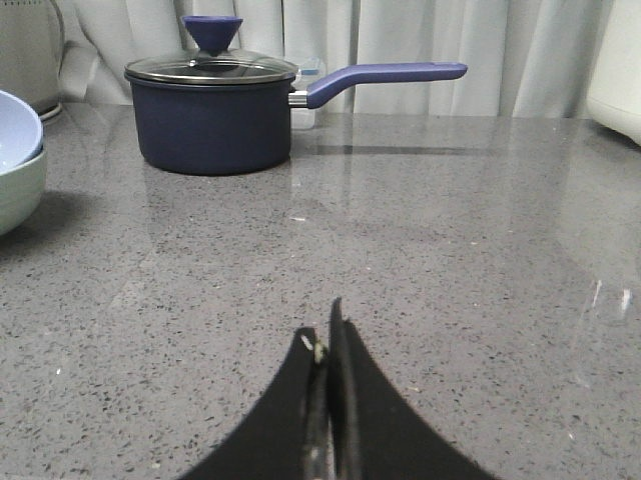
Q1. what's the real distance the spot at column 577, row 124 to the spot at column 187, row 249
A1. 61.5 cm

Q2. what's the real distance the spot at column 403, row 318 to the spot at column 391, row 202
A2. 16.9 cm

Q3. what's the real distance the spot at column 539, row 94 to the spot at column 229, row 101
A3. 48.8 cm

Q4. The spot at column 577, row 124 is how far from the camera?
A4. 71.1 cm

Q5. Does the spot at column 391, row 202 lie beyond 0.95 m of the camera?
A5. no

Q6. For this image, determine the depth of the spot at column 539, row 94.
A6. 71.3 cm

